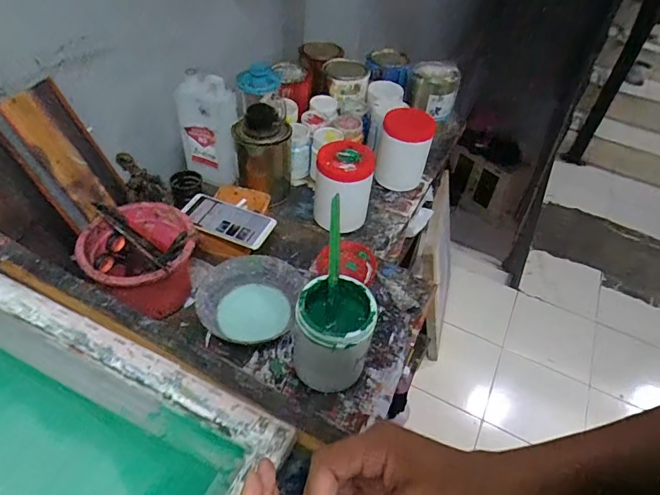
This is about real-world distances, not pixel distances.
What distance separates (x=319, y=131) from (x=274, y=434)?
2.136 feet

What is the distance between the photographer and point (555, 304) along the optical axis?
1750 millimetres

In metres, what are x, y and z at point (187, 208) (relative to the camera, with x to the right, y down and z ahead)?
(-0.245, -0.068, 0.773)

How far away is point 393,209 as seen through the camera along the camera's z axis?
0.896 meters

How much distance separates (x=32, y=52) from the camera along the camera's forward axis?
1000 mm

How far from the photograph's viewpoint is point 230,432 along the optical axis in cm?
38.7

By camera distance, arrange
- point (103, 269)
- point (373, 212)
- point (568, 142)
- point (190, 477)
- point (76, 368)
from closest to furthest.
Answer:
point (190, 477) → point (76, 368) → point (103, 269) → point (373, 212) → point (568, 142)

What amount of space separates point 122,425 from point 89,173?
43.9 cm

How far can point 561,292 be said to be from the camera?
1774 millimetres

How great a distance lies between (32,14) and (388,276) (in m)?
0.935

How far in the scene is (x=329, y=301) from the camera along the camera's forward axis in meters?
0.584

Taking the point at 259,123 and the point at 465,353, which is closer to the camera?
the point at 259,123

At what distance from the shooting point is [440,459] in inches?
11.84

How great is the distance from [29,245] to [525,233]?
209.4cm

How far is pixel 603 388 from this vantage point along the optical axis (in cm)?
153.6

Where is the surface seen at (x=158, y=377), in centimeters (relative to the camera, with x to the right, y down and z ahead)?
(-15.7, 11.9, 41.0)

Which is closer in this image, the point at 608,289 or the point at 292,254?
the point at 292,254

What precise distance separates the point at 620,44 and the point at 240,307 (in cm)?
214.2

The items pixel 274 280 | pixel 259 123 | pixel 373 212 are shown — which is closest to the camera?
pixel 274 280

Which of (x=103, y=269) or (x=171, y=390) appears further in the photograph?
(x=103, y=269)

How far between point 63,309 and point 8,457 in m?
0.135

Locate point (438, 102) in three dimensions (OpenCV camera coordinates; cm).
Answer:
(24.4, -32.4, 100.3)

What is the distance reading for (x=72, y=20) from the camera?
0.943m
